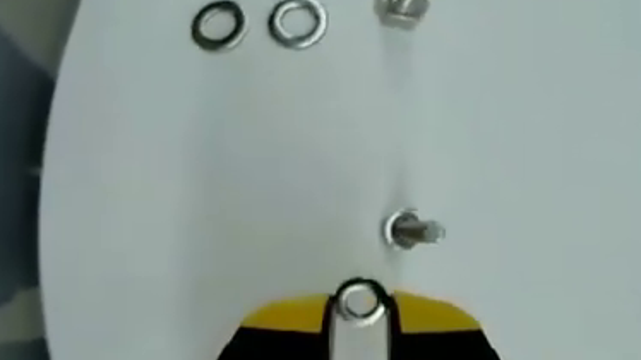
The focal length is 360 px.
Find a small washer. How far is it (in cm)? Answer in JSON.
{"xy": [295, 4], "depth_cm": 21.2}
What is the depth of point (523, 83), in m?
0.21
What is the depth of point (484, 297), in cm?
18.3
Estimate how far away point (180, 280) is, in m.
0.17
